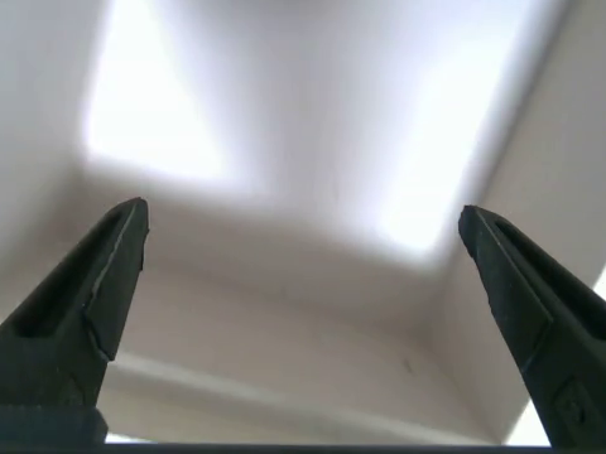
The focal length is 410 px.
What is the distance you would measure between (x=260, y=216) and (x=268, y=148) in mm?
56

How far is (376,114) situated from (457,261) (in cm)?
13.7

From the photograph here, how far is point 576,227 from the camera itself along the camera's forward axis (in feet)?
0.79

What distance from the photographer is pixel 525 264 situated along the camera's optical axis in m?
0.10

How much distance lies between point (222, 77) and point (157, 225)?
0.13 metres

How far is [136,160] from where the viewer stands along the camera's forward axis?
31.4 cm

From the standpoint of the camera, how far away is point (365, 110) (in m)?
0.32

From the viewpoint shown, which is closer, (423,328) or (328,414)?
(328,414)

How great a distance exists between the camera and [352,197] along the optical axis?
13.30 inches

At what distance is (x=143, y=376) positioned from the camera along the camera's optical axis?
0.22 meters

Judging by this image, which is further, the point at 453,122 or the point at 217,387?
the point at 453,122

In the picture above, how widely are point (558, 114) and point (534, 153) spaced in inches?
1.11

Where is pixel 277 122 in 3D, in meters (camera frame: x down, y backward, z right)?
(-0.079, -0.314, -0.020)

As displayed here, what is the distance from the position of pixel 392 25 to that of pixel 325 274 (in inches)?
7.85

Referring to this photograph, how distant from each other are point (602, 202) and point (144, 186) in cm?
30.2

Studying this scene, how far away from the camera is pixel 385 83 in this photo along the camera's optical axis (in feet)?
1.03

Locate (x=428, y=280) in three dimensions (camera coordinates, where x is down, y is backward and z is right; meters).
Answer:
(0.046, -0.359, 0.106)

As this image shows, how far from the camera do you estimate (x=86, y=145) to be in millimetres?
305

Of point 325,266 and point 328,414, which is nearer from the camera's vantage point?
point 328,414

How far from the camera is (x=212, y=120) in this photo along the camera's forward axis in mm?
309

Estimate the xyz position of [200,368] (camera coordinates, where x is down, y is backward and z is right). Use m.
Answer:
(0.081, -0.232, -0.059)
